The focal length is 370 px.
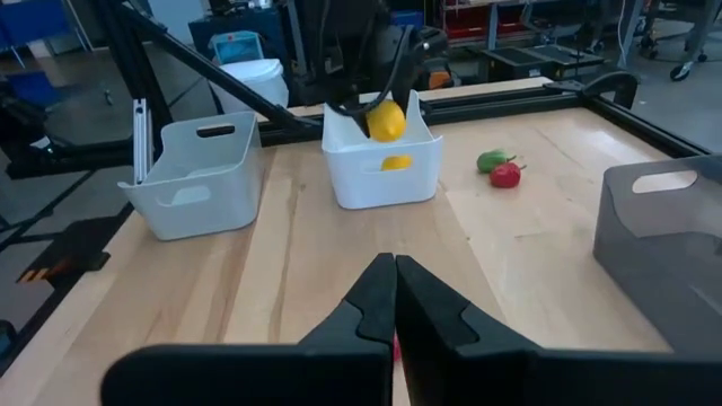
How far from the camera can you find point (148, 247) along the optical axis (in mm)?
426

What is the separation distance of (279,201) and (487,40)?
311.7 cm

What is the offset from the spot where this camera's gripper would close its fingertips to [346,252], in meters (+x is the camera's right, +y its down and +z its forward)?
(-0.028, 0.031, 0.274)

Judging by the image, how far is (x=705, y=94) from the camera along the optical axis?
266.2 cm

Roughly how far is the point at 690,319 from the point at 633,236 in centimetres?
6.7

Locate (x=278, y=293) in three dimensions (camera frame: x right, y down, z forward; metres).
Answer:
(-0.080, 0.084, 0.345)

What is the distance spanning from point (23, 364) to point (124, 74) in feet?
1.36

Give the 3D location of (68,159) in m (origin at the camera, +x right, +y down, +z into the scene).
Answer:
(-0.521, -0.080, 0.638)

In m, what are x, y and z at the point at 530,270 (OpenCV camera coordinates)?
(0.154, 0.060, 0.335)

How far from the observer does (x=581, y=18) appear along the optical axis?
10.578 feet

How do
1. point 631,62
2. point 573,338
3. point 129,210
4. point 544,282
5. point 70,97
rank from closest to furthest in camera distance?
point 573,338, point 544,282, point 129,210, point 631,62, point 70,97

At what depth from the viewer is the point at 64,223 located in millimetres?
2163

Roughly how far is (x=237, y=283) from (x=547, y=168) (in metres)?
0.40

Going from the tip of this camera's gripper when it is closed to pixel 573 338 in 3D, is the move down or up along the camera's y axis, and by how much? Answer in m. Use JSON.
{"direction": "down", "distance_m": 0.083}

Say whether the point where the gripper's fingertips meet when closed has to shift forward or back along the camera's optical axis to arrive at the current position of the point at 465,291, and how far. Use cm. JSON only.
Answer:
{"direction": "forward", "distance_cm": 21.3}

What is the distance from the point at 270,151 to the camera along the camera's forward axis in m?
0.61

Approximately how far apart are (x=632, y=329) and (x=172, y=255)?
44.3 centimetres

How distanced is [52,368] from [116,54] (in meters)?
0.43

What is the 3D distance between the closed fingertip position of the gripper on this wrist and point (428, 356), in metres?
0.04

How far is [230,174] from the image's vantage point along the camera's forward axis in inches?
15.42

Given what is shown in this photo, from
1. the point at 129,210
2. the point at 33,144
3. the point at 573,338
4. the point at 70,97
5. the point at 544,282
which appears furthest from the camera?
the point at 70,97

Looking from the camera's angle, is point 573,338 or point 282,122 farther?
point 282,122

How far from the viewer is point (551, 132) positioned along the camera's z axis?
1.838ft

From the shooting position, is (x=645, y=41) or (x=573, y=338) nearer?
(x=573, y=338)

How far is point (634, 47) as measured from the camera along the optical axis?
3.51 meters

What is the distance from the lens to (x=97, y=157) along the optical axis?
64.1 centimetres

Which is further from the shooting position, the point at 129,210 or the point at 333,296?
the point at 129,210
